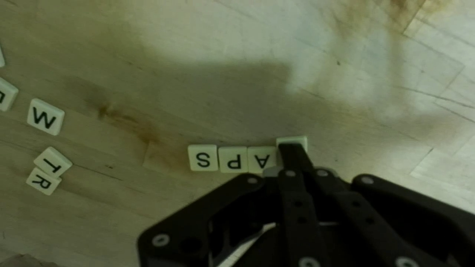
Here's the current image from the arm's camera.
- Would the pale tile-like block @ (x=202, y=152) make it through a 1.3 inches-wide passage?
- Yes
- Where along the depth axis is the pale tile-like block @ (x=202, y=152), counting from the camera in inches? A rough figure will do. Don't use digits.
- Seven inches
